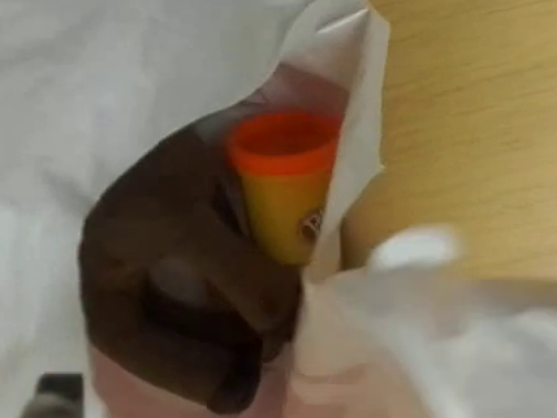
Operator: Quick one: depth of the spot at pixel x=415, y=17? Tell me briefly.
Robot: Looks like 16.2 in.
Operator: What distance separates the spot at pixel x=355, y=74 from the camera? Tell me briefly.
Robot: 15.7 in from the camera.
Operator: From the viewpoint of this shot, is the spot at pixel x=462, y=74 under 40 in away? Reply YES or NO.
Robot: YES.
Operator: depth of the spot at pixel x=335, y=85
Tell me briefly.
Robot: The camera is 16.0 in from the spot at pixel x=335, y=85.
